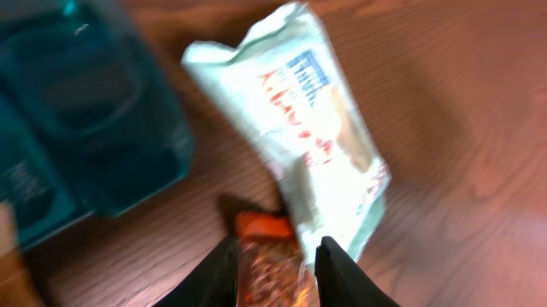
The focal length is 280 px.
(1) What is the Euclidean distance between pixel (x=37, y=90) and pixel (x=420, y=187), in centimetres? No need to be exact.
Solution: 24 cm
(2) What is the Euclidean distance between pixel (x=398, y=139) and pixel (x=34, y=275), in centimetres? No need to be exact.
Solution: 21 cm
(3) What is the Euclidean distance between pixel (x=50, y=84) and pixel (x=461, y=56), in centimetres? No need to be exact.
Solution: 32 cm
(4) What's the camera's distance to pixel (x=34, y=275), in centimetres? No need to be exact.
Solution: 9 cm
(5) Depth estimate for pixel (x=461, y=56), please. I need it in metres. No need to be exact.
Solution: 0.27 m
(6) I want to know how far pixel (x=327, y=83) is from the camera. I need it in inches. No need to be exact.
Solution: 5 in
